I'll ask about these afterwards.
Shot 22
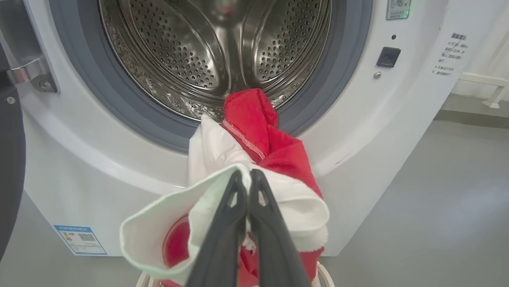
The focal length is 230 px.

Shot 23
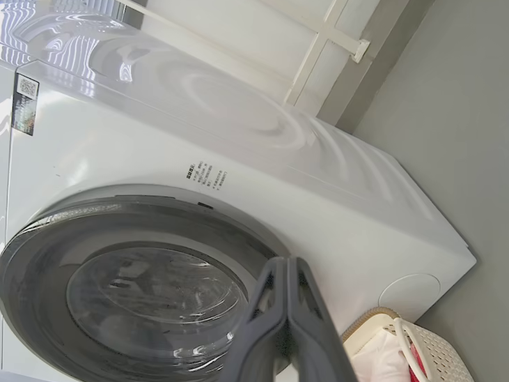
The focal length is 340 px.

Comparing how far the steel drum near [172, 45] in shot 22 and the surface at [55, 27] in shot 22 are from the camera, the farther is the steel drum near [172, 45] in shot 22.
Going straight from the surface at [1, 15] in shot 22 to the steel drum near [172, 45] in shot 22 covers 0.406 m.
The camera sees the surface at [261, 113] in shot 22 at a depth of 0.326 m.
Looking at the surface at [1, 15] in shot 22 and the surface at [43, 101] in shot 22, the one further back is the surface at [43, 101] in shot 22.
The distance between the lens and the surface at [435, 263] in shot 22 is 0.585 m.
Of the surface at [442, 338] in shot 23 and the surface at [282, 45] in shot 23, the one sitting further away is the surface at [282, 45] in shot 23.
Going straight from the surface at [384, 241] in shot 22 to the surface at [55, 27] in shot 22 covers 0.796 m.
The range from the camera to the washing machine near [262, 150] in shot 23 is 0.522 m.
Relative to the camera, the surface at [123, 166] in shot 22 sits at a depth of 0.343 m.
